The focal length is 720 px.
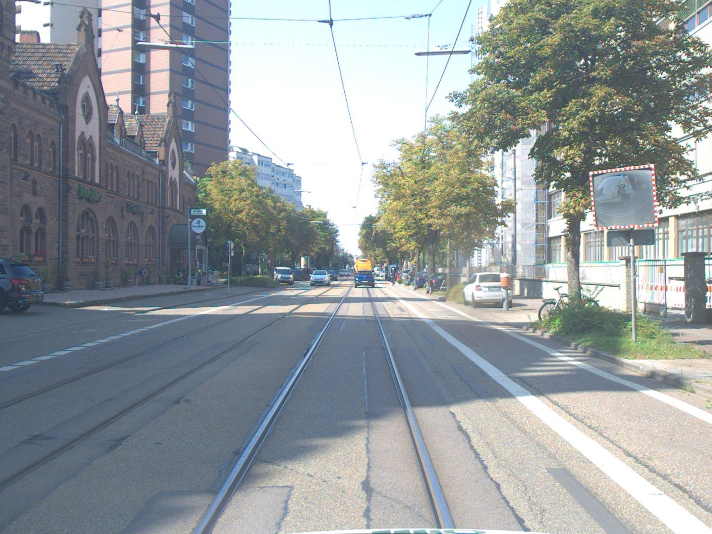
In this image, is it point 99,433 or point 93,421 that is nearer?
point 99,433

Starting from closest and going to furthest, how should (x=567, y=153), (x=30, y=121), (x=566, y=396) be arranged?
1. (x=566, y=396)
2. (x=567, y=153)
3. (x=30, y=121)

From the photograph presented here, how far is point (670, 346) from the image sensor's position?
13293 mm

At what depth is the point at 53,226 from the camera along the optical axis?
34.4 meters

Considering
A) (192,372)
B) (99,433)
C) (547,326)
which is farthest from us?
(547,326)

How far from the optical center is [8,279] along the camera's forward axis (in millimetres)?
21576

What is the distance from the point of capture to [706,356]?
1250cm

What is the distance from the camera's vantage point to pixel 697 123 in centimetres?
1775

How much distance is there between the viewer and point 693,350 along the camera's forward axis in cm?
1304

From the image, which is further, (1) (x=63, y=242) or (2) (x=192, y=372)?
(1) (x=63, y=242)

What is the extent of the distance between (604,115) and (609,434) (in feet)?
39.0

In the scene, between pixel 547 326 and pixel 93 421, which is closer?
pixel 93 421

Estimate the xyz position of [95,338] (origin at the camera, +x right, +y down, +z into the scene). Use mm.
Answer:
(-5684, 1491, 16054)

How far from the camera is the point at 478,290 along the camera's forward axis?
3048 cm

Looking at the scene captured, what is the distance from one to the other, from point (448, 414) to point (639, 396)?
2767 millimetres

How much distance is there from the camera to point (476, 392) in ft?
29.5

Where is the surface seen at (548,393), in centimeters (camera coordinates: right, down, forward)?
(243, 151, 893)

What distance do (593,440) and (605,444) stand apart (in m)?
0.14

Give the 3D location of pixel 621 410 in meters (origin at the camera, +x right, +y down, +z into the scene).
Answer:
(2.97, 1.52, 7.89)

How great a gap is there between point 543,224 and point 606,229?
58.6 metres

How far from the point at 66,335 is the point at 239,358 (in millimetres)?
6674

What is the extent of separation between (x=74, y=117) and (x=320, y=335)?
24670 mm

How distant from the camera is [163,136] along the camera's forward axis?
2098 inches
